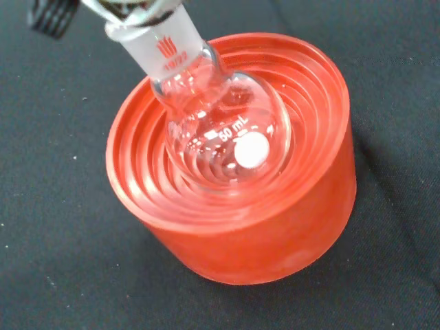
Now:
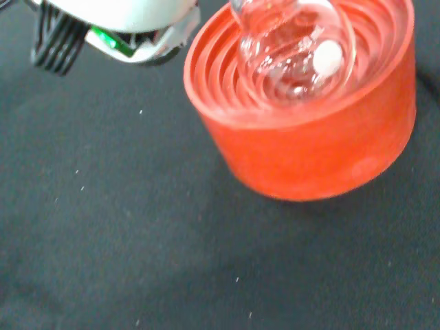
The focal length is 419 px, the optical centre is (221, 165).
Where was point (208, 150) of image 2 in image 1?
hidden
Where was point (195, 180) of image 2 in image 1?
[127, 249]
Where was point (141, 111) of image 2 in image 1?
[77, 160]
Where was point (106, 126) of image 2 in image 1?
[39, 174]
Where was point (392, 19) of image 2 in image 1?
[329, 110]
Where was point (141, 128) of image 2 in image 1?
[76, 180]
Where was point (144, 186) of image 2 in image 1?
[73, 252]
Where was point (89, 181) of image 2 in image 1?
[15, 240]
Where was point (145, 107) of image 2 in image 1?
[82, 155]
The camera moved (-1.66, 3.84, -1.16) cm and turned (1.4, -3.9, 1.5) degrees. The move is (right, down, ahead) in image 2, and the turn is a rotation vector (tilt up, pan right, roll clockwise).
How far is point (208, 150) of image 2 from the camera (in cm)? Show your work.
In image 1: hidden, so can't triangulate
Estimated depth ≈ 22.2 cm
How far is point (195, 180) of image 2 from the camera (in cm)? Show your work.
In image 1: (127, 249)
Lens distortion: small
With the camera's turn undone = (127, 249) rotated by (-1.4, 3.9, -1.5) degrees = (158, 261)
Disparity in y = 261 - 180 = 81 px
Pixels from centre = 261 - 165 = 96 px
Depth = (focal length · move down - pixels from centre · move ahead) / disparity = (419 · 3.84 - 96 · (-1.16)) / 81 = (1608.96 - (-111.36)) / 81 = 1720.32 / 81 = 21.2 cm
